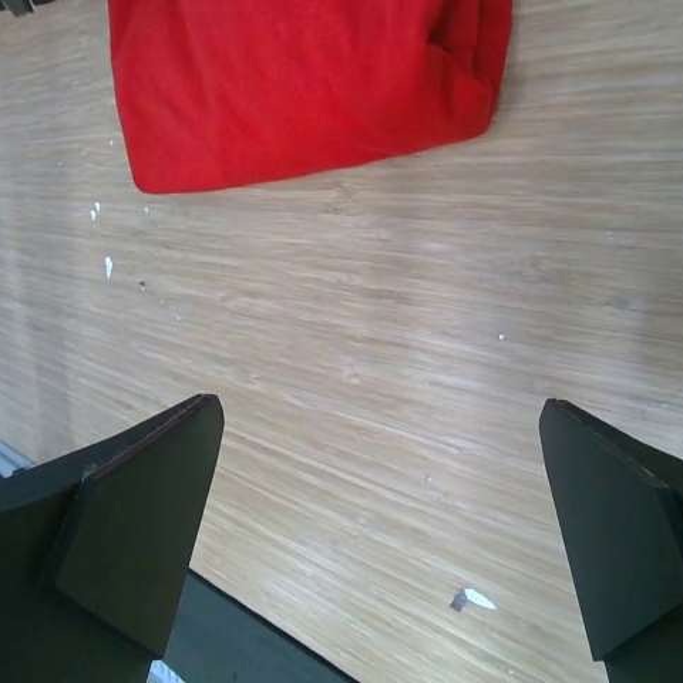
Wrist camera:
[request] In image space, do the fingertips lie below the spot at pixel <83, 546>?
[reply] no
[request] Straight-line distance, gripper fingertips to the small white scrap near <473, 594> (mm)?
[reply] 164 millimetres
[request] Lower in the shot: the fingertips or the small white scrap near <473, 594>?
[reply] the small white scrap near <473, 594>
